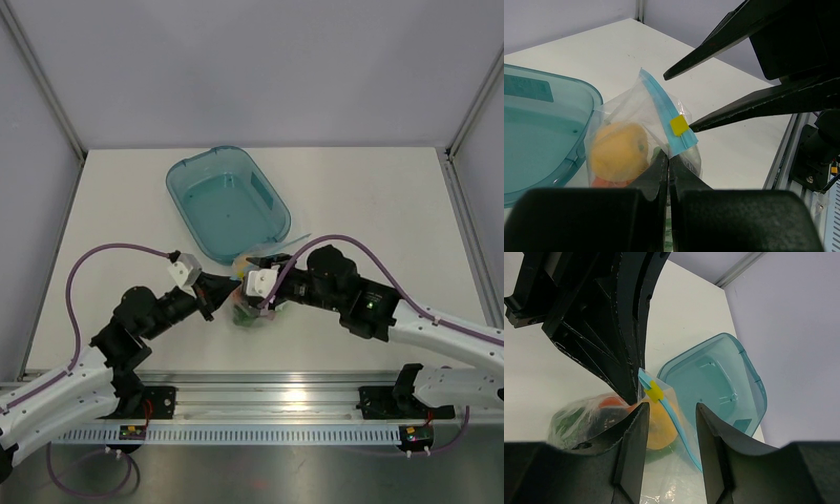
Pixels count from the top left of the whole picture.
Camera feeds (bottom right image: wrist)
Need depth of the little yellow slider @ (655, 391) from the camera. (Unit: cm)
14.6
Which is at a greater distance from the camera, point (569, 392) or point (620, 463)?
point (569, 392)
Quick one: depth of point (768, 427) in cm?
67.7
